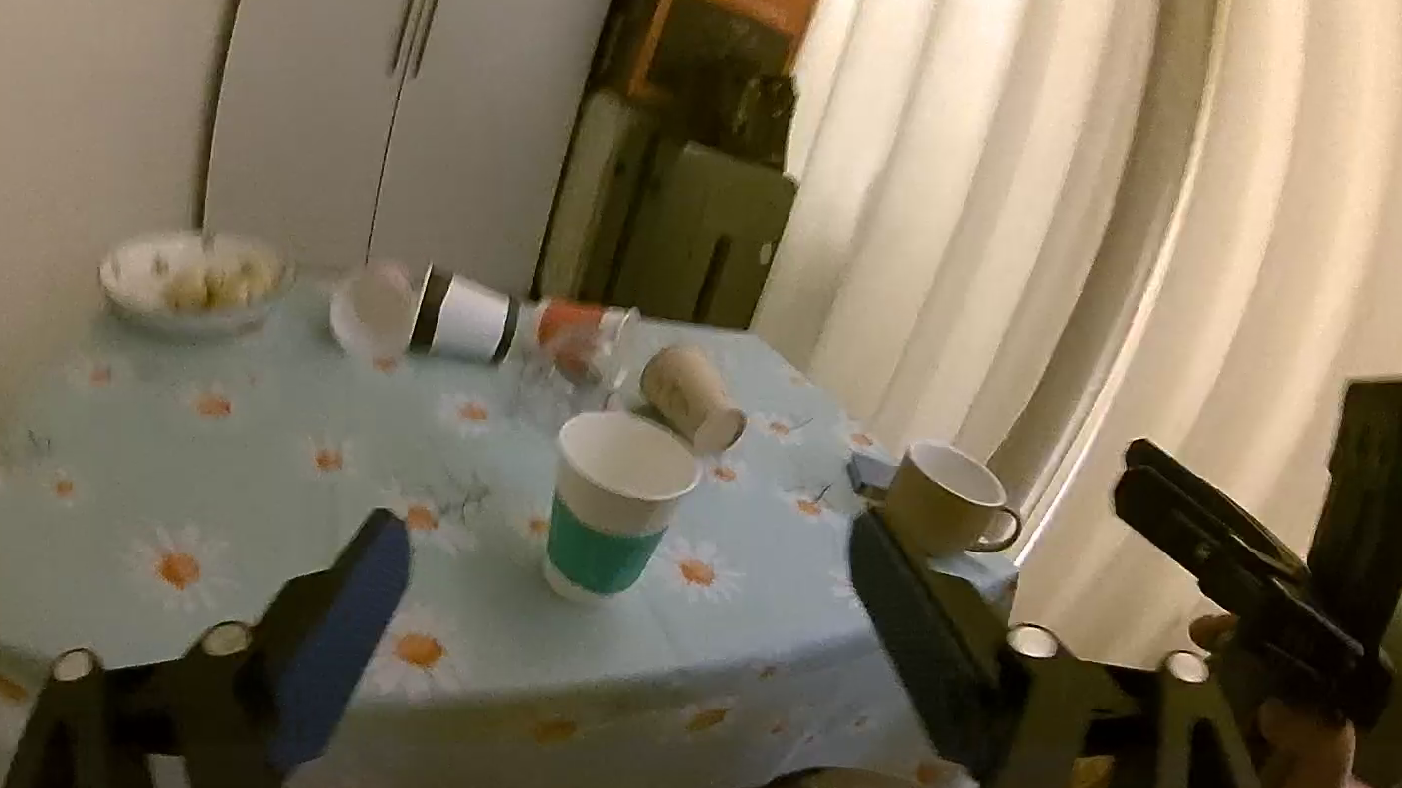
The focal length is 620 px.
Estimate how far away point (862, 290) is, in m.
1.264
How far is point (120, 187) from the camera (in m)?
0.832
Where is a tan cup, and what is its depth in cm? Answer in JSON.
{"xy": [682, 384], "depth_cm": 51.8}
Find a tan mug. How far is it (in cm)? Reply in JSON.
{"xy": [942, 505], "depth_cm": 42.5}
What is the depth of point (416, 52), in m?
1.404
